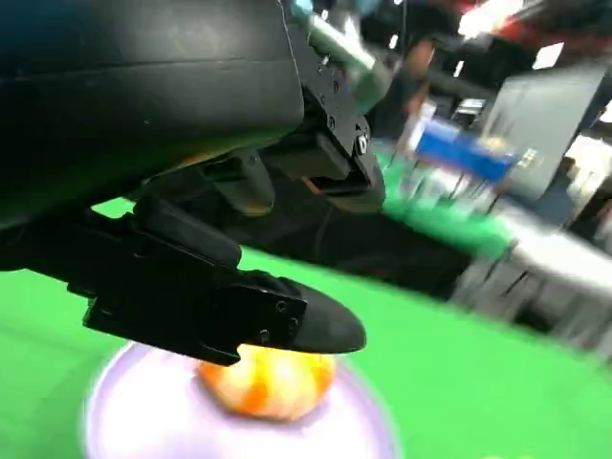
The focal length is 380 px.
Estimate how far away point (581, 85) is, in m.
1.066
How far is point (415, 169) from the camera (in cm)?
100.2
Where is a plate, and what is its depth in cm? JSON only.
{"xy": [116, 412], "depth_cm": 22.0}
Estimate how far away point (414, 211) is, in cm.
91.0
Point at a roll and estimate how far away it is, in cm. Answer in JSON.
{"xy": [270, 382], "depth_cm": 24.8}
